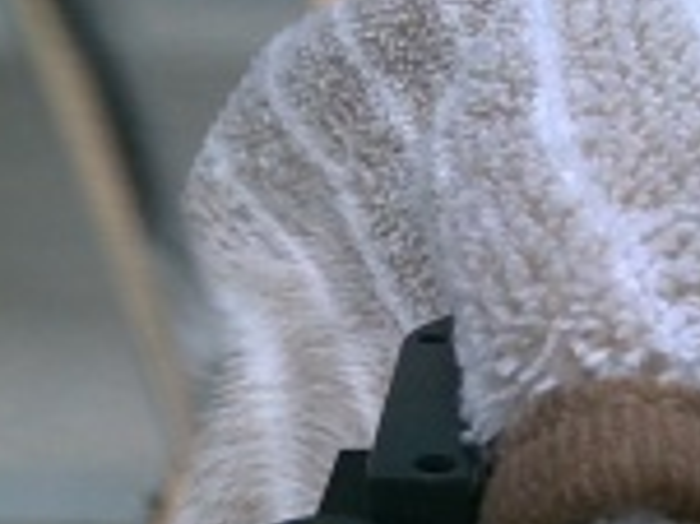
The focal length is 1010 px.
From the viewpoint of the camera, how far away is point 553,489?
71mm

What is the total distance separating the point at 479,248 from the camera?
93mm

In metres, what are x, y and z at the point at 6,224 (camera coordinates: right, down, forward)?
(-0.083, -0.008, 0.267)

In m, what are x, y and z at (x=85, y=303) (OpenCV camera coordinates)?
(-0.059, 0.010, 0.242)

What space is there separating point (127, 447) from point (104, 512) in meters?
0.016

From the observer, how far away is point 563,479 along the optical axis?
0.233 ft

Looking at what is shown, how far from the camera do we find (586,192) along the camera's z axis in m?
0.090

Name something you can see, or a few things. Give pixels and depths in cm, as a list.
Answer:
- rolled towel (655, 159): 9.1 cm

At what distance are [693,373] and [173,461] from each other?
14.4cm

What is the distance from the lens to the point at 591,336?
0.080 m

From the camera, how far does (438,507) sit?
7.7 cm

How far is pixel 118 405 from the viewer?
0.217 meters

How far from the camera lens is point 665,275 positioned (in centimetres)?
8.2
